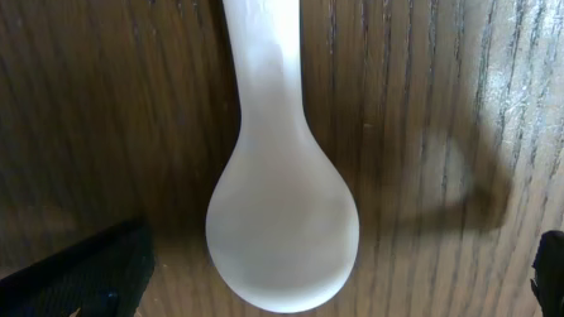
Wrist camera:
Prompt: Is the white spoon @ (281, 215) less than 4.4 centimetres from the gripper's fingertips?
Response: Yes

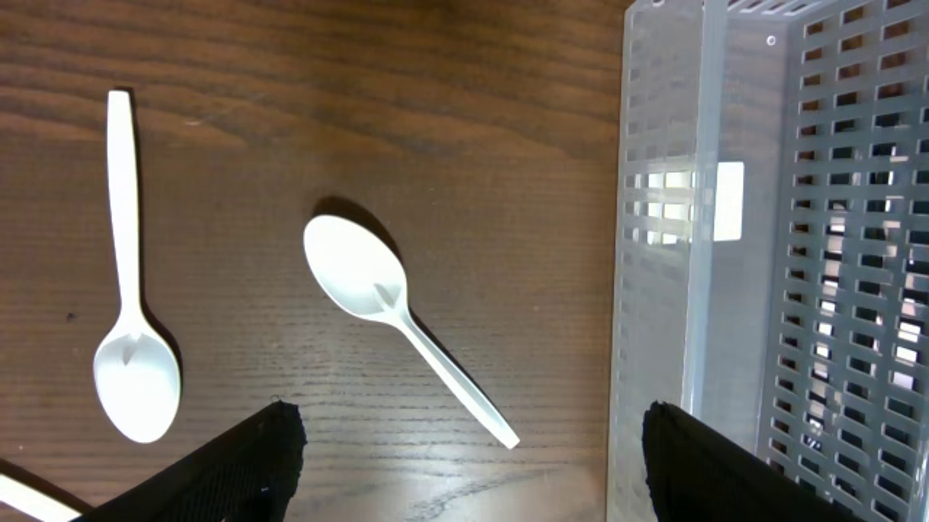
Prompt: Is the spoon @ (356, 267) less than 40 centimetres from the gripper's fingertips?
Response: Yes

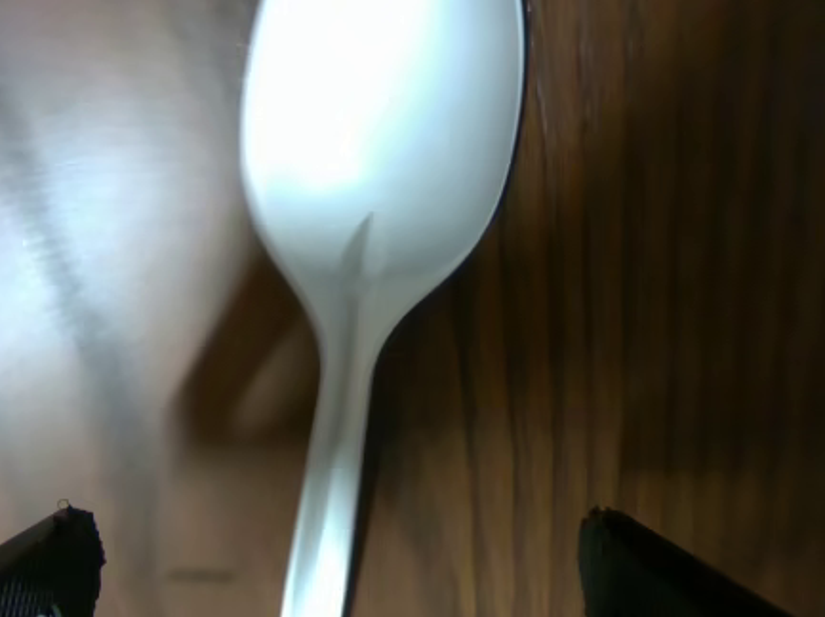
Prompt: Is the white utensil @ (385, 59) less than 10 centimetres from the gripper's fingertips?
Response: Yes

